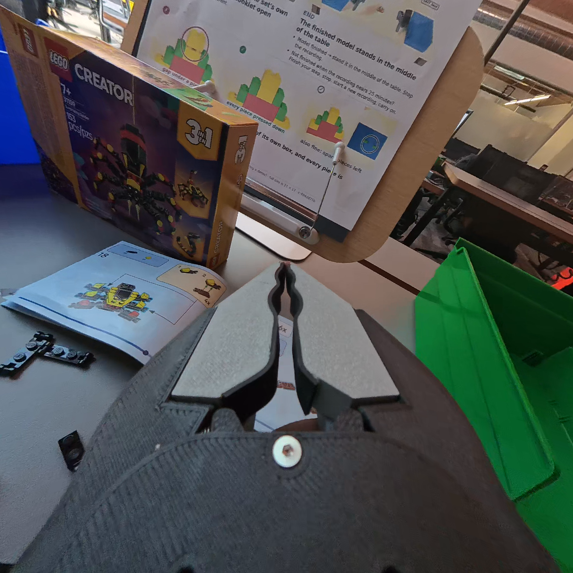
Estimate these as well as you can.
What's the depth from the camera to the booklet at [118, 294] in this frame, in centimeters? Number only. 18.4
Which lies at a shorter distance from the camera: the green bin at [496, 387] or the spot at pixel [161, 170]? green bin at [496, 387]
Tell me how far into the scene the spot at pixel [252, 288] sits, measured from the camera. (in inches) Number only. 4.2
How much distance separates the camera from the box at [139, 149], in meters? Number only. 0.189
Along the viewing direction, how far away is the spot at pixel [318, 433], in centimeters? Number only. 5.3
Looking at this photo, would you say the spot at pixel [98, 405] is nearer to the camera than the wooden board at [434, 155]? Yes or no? yes
